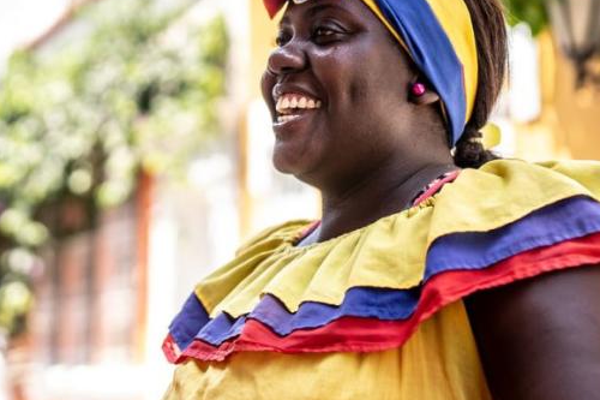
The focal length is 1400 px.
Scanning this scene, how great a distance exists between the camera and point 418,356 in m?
1.60

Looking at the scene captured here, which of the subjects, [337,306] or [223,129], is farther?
[223,129]

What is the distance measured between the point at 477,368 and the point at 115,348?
13566mm

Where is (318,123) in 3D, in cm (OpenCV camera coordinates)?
(2, -10, 185)

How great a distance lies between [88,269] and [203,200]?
3327mm

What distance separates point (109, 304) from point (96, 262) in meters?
0.77

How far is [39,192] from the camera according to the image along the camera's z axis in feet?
49.1

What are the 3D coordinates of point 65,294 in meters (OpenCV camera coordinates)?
(-2.89, 1.17, 17.08)

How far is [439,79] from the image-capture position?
5.92 ft

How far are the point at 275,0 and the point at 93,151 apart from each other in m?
12.4

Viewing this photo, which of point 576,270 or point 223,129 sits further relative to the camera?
point 223,129

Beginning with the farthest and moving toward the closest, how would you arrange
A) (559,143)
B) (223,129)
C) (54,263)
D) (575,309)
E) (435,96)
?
1. (54,263)
2. (223,129)
3. (559,143)
4. (435,96)
5. (575,309)

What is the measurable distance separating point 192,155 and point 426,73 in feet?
36.1

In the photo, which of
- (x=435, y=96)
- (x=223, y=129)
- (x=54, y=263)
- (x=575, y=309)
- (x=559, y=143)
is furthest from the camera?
(x=54, y=263)

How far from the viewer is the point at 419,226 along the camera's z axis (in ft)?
5.49

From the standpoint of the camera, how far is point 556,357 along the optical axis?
146 centimetres

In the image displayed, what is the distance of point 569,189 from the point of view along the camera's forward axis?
1.56 meters

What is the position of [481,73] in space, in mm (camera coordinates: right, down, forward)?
(241, -169, 1914)

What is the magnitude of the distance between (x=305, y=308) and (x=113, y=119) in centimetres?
1187

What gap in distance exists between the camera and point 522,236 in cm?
153

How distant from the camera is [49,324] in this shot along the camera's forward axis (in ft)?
57.9

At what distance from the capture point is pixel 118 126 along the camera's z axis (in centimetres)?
1330

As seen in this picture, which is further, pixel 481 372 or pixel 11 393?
pixel 11 393
